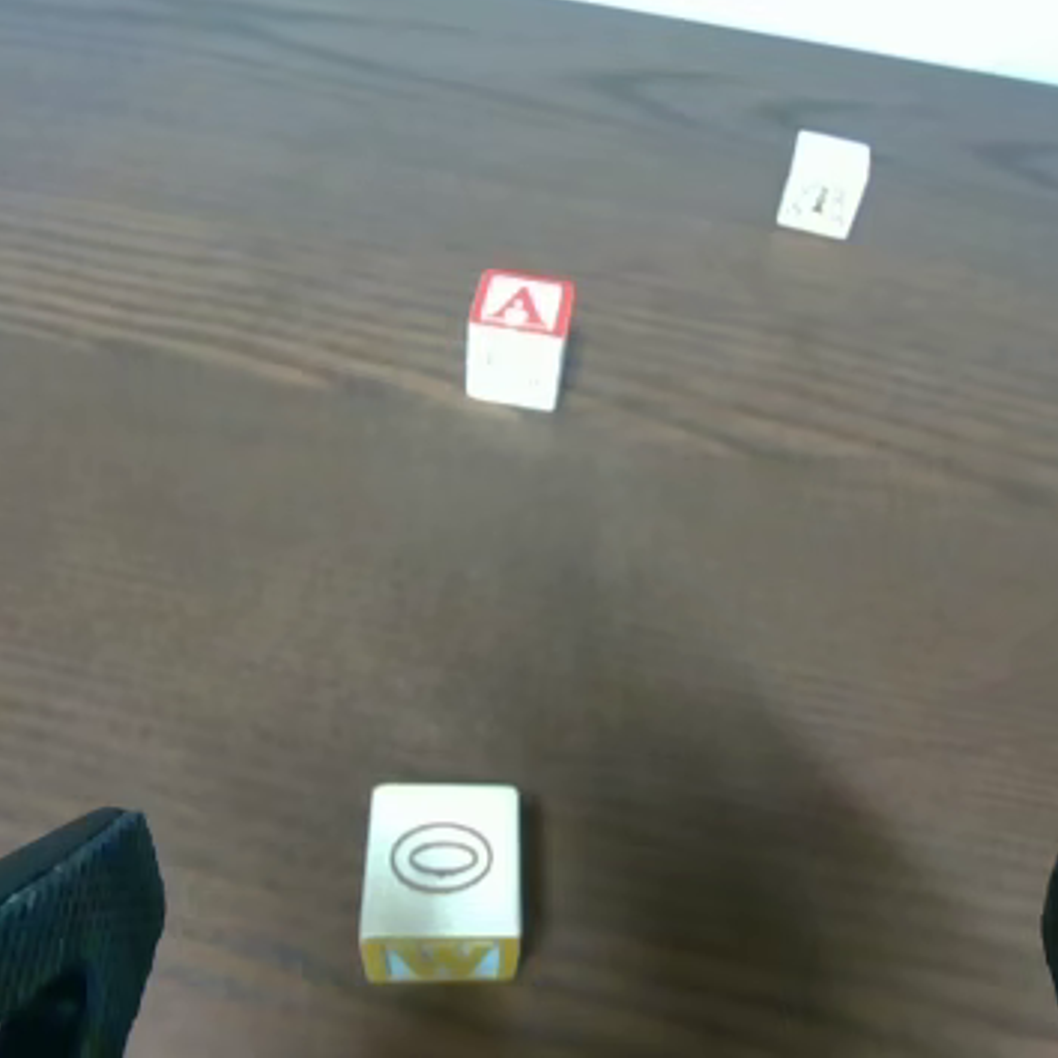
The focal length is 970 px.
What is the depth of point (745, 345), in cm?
35.4
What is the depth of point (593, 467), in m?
0.303
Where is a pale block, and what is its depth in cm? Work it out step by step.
Pixel: (826, 186)
Edges: (813, 232), (837, 139)
Span in pixels = sqrt((837 - 813)^2 + (232 - 139)^2) = 96 px
Physical span: about 3.7 cm
Depth = focal length * physical span / span in pixels = 970 * 3.7 / 96 = 37.4 cm
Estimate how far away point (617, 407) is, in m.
0.323
